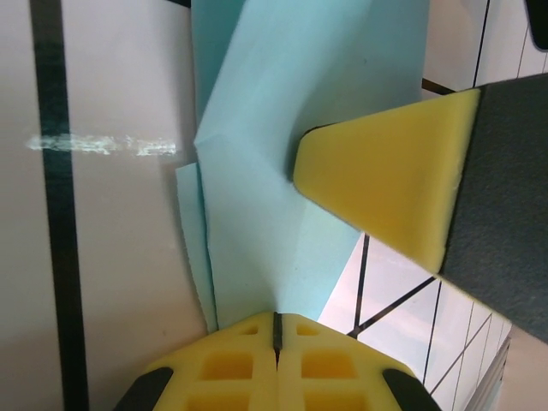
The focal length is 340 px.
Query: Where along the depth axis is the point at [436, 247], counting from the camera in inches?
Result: Roughly 2.4 in
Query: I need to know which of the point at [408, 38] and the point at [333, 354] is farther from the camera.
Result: The point at [408, 38]
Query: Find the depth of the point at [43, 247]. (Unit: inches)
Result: Roughly 2.1 in
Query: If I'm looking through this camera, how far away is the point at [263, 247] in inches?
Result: Roughly 3.4 in
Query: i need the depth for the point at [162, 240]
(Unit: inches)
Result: Roughly 2.7 in
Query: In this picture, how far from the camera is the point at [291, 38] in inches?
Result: Roughly 3.2 in
